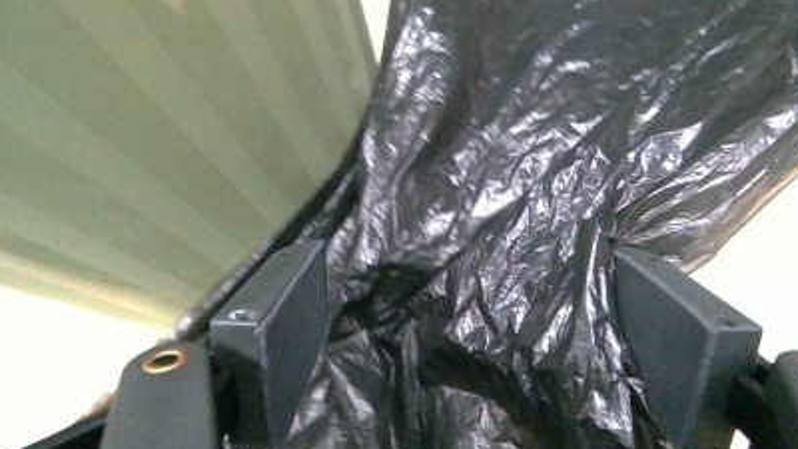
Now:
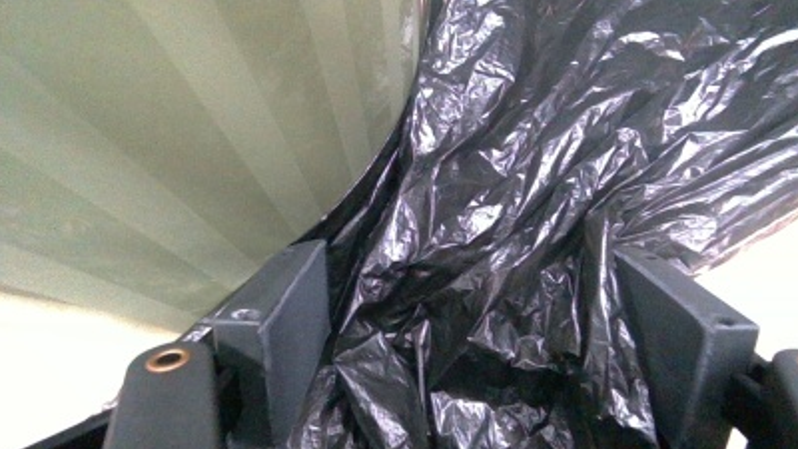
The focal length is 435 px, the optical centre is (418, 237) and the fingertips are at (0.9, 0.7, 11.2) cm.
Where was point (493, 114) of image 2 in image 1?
[444, 135]
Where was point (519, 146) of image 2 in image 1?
[470, 162]
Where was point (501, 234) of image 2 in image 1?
[460, 237]
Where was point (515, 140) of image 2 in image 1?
[466, 158]
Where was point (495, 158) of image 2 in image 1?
[450, 172]
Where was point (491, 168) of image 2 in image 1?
[446, 180]
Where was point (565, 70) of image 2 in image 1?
[509, 96]
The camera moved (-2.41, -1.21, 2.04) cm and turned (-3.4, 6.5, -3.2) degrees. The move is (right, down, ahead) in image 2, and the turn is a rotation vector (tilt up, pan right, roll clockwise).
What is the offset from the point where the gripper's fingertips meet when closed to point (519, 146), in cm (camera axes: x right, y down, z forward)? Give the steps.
In image 1: (470, 162)
Lens distortion: small
Corrected for the turn = (470, 162) rotated by (3.4, -6.5, 3.2) degrees = (426, 137)
Parallax in x = 426 − 519 = -93 px
Pixels from centre = 426 − 418 = 8 px
Depth = (focal length × move right − pixels from centre × move ahead) / parallax = (435 × (-2.41) − 8 × 2.04) / (-93) = (-1048.35 − 16.32) / (-93) = -1064.67 / (-93) = 11.4 cm
Right of the camera = (x − centre x) × depth / focal length = (519 − 418) × 11.4 / 435 = 2.6 cm
Down from the camera = (y − centre y) × depth / focal length = (146 − 237) × 11.4 / 435 = -2.4 cm
From the fingertips = (right, down, depth) − fingertips = (2.6, -2.4, 11.4) − (0.9, 0.7, 11.2) = (1.7, -3.1, 0.2) cm
Between the fingers? no
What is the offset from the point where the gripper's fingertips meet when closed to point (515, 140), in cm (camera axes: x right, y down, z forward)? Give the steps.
In image 1: (466, 158)
Lens distortion: small
Corrected for the turn = (466, 158) rotated by (3.4, -6.5, 3.2) degrees = (422, 133)
Parallax in x = 422 − 515 = -93 px
Pixels from centre = 422 − 418 = 4 px
Depth = (focal length × move right − pixels from centre × move ahead) / parallax = (435 × (-2.41) − 4 × 2.04) / (-93) = (-1048.35 − 8.16) / (-93) = -1056.51 / (-93) = 11.4 cm
Right of the camera = (x − centre x) × depth / focal length = (515 − 418) × 11.4 / 435 = 2.5 cm
Down from the camera = (y − centre y) × depth / focal length = (140 − 237) × 11.4 / 435 = -2.5 cm
From the fingertips = (right, down, depth) − fingertips = (2.5, -2.5, 11.4) − (0.9, 0.7, 11.2) = (1.6, -3.2, 0.2) cm
Between the fingers? no
